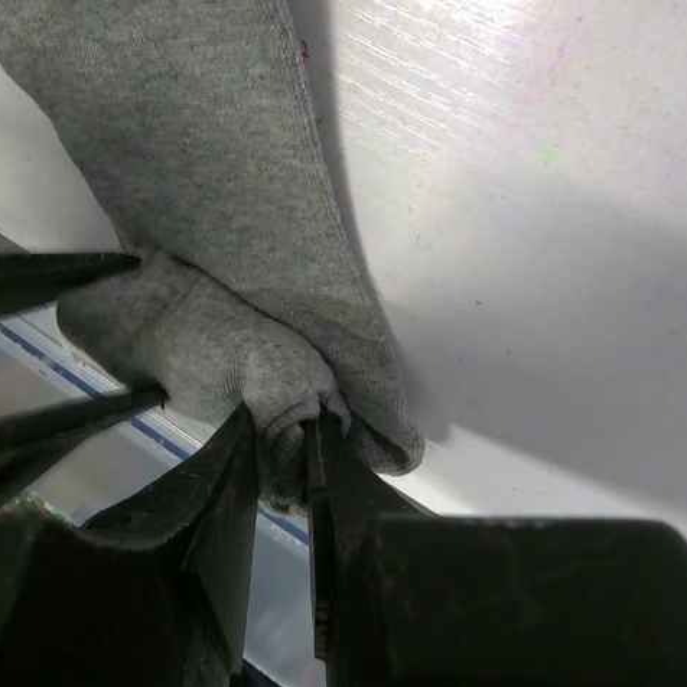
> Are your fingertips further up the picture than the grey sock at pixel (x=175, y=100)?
no
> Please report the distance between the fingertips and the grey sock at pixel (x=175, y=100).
~3.1 inches
